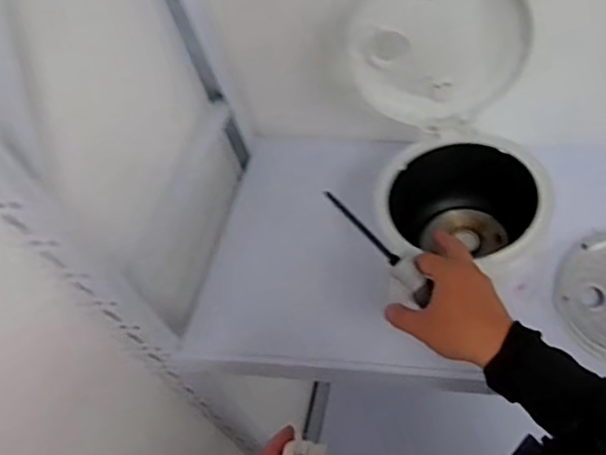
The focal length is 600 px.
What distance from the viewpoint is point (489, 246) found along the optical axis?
2.506 feet

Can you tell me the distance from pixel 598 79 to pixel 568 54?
0.076 meters

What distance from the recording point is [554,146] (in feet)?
3.903

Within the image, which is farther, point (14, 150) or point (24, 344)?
point (24, 344)

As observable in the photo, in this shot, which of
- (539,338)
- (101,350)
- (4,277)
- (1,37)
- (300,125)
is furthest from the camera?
(300,125)

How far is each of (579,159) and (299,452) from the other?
0.930 m

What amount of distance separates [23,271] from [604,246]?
71.5 centimetres

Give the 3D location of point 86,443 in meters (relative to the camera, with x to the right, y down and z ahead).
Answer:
(-0.239, 0.248, 0.751)

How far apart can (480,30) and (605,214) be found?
710 millimetres

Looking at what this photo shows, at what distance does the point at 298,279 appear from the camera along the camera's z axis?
118.7 cm

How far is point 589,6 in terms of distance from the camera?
3.629 ft

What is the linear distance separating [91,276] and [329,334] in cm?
54.7

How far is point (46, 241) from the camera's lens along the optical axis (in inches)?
26.93

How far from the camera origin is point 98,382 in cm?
80.6

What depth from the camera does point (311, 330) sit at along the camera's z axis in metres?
1.188

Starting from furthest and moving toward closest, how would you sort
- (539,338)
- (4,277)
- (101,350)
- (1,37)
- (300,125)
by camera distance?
(300,125), (101,350), (4,277), (1,37), (539,338)

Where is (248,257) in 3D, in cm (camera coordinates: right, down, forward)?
(-9.4, 5.7, 117.8)

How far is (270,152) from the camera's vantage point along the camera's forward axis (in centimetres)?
111.9

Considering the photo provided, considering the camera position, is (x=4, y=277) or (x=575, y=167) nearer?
(x=4, y=277)

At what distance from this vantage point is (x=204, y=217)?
39.86 inches

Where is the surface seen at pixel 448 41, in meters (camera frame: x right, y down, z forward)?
(0.172, -0.218, 0.694)

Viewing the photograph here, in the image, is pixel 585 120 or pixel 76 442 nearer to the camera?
pixel 76 442

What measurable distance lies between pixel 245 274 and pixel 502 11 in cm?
70.7
